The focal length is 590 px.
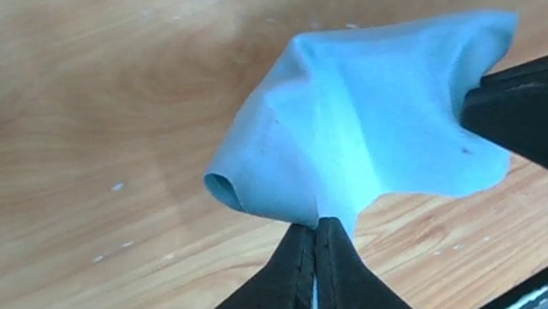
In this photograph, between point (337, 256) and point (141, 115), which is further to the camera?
point (141, 115)

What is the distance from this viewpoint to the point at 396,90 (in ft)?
0.551

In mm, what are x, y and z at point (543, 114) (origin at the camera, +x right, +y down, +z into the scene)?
(71, -11, 148)

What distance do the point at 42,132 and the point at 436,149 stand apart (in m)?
0.116

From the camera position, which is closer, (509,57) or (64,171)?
(64,171)

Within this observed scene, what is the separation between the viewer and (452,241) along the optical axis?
261 mm

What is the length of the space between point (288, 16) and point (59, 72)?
0.239 feet

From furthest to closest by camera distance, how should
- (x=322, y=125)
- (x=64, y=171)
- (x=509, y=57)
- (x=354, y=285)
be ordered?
(x=509, y=57) > (x=64, y=171) > (x=322, y=125) > (x=354, y=285)

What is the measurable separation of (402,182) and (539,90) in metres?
0.049

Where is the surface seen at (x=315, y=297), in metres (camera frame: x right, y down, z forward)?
(0.007, 0.024, 0.098)

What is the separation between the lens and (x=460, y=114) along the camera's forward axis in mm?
169

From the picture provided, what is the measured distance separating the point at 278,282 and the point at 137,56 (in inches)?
4.12

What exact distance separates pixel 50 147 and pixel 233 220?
6.7 centimetres

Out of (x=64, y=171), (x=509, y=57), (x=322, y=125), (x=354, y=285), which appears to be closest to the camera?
(x=354, y=285)

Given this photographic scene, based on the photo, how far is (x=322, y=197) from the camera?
14.8cm

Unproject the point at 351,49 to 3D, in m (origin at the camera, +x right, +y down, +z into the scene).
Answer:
(0.023, -0.030, 0.168)

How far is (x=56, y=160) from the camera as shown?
0.597 ft

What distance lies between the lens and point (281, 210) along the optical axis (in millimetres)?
137

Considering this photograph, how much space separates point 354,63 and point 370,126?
0.019 meters

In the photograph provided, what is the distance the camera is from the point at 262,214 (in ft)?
0.445

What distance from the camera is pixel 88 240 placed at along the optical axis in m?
0.195

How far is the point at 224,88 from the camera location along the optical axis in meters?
0.194

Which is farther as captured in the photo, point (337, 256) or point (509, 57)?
point (509, 57)
